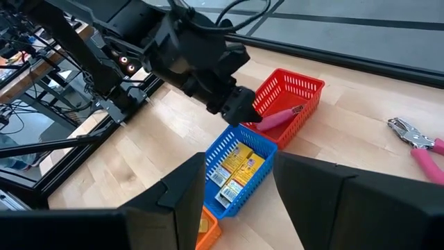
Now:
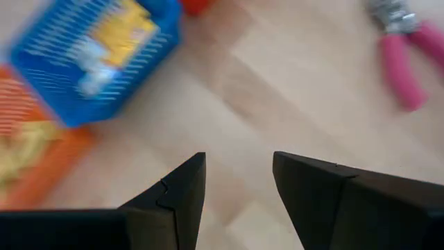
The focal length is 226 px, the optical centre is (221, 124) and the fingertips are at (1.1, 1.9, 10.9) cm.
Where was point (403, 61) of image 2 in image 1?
[431, 163]
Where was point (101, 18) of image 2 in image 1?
[228, 154]
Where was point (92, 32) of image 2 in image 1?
[223, 162]
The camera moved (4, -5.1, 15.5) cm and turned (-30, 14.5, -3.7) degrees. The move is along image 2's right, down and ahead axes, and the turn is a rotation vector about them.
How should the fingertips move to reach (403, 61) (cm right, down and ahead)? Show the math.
In image 1: (431, 163)
Lens distortion: small
Without the rotation = (431, 163) rotated by (30, -14.5, 3.7) degrees = (349, 54)
Parallax in x = 349 - 403 = -54 px
Pixels from centre = 349 - 221 = 128 px
Depth = (focal length · move right - pixels from centre · move ahead) / parallax = (226 · 4 - 128 · 15.5) / (-54) = (904 - 1984) / (-54) = -1080 / (-54) = 20.0 cm
Right of the camera ≈ 16.4 cm
Down from the camera ≈ -5.6 cm
From the fingertips = (right, down, depth) - fingertips = (16.4, -5.6, 20.0) - (1.1, 1.9, 10.9) = (15.3, -7.5, 9.1) cm
Is that point where the fingertips would close? no
